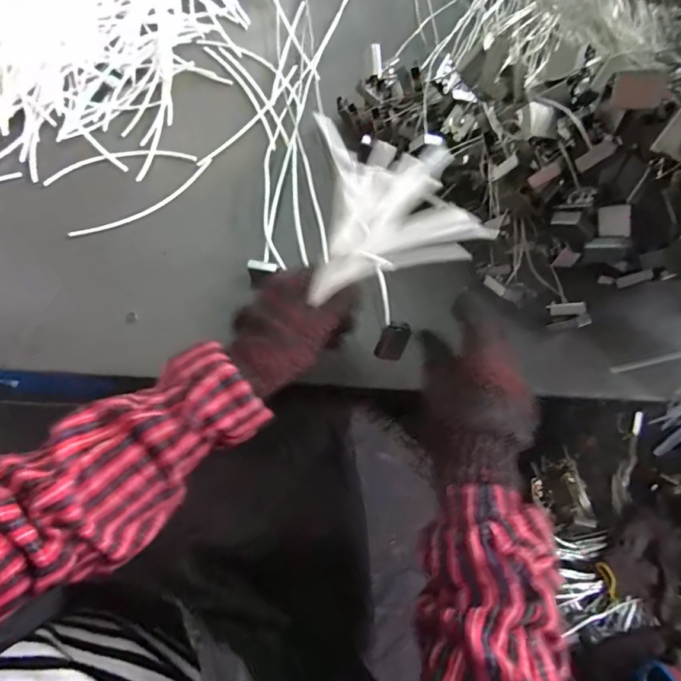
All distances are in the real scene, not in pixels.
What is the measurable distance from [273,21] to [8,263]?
45.5cm

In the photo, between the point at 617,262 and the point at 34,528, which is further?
the point at 617,262

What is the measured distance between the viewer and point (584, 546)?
66.0cm

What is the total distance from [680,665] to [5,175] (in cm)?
106.9

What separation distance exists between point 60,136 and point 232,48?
248 millimetres

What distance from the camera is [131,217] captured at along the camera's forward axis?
0.527 meters

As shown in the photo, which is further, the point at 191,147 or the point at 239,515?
the point at 191,147

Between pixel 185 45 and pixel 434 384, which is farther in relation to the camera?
pixel 185 45

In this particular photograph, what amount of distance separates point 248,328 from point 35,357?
0.908ft

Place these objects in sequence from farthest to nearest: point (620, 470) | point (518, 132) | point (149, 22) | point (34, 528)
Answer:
point (620, 470) → point (149, 22) → point (518, 132) → point (34, 528)

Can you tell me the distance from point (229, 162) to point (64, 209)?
7.79 inches

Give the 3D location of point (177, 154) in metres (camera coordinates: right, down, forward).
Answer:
(-0.199, -0.227, 0.552)

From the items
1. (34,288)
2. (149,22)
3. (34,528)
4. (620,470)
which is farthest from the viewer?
(620,470)

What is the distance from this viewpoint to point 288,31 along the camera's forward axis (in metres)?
0.607

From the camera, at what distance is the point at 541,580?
0.970 feet

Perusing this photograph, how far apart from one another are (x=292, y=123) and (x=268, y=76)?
0.087 metres

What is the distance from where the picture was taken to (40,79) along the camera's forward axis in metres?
0.559

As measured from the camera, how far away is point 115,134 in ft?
1.854

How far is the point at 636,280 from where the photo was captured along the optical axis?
440mm

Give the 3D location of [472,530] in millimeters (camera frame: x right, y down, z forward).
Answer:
(88, 127, 304)

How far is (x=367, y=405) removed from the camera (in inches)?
19.25

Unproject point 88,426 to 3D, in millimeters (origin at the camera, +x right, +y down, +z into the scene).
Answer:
(-187, 64, 341)

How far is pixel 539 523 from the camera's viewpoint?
311 mm
